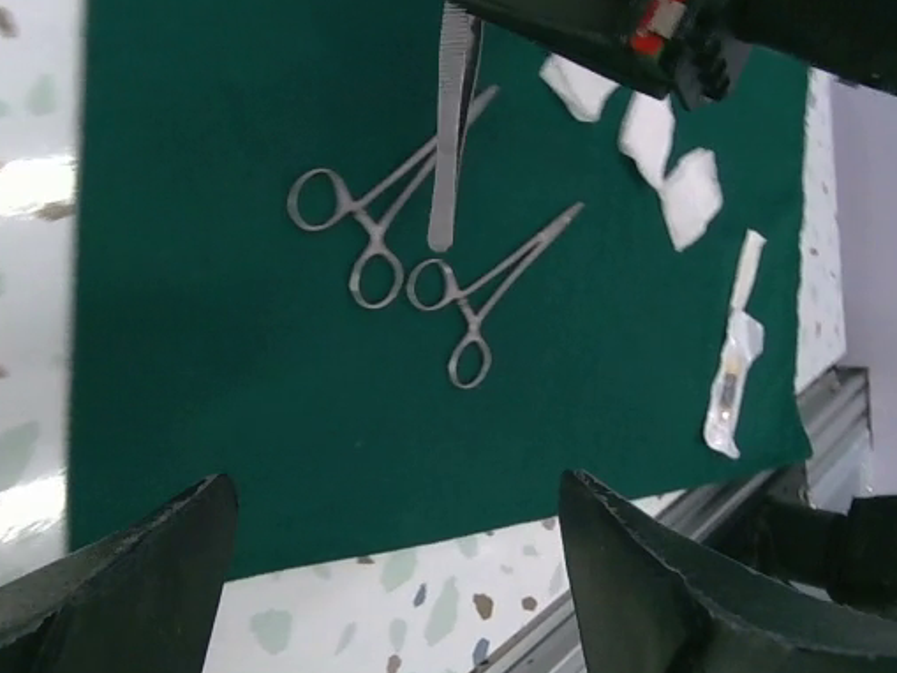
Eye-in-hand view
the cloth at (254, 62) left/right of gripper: Left.
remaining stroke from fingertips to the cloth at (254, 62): 187 mm.
